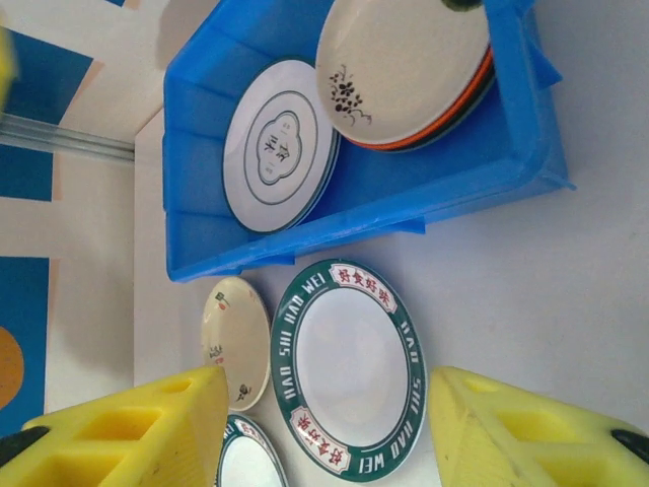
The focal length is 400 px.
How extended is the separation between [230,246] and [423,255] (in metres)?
0.23

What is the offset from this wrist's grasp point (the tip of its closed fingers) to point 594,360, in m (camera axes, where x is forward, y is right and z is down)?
(0.124, 0.149, 0.031)

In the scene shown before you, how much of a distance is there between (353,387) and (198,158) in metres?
0.30

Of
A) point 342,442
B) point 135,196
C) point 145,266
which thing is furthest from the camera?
point 135,196

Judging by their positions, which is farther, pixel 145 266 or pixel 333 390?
pixel 145 266

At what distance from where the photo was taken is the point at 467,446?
0.228 feet

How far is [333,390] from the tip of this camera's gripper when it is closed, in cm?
28.0

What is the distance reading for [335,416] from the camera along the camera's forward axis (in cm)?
35.1

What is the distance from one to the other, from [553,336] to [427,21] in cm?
22.4

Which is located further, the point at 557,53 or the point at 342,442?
the point at 342,442

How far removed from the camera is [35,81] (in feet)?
2.04

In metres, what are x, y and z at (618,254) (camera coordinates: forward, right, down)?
(0.213, 0.160, 0.006)

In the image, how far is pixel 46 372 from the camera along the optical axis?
0.69m

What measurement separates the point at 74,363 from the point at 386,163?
0.70 m

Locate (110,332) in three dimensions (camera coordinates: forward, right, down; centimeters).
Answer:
(77.2, -41.5, 17.4)

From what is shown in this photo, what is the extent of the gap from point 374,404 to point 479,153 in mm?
207

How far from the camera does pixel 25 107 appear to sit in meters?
0.69

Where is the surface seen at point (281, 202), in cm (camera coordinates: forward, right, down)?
(40.1, -4.1, -4.1)

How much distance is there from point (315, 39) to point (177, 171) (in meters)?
0.20

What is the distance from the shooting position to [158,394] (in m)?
0.07

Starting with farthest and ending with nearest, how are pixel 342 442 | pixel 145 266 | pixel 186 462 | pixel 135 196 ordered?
pixel 135 196 > pixel 145 266 > pixel 342 442 > pixel 186 462

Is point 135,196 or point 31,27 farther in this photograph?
point 135,196

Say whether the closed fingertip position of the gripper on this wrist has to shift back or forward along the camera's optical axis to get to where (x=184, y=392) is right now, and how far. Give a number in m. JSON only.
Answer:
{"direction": "back", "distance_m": 0.018}

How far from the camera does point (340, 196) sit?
36.6 centimetres

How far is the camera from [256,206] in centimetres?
42.5

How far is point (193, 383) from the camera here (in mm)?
80

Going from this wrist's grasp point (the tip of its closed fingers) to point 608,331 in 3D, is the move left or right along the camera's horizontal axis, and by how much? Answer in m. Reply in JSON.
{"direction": "right", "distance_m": 0.154}
